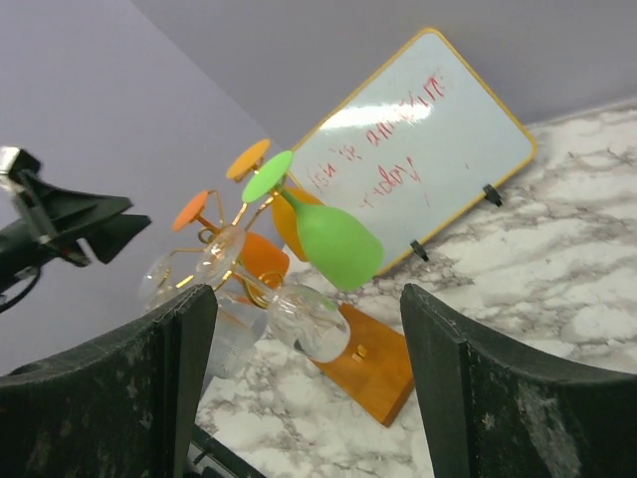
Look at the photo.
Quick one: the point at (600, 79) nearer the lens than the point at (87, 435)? No
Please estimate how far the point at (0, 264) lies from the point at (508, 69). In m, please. 0.761 m
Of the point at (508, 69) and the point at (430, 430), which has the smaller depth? The point at (430, 430)
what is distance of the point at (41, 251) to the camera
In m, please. 0.418 m
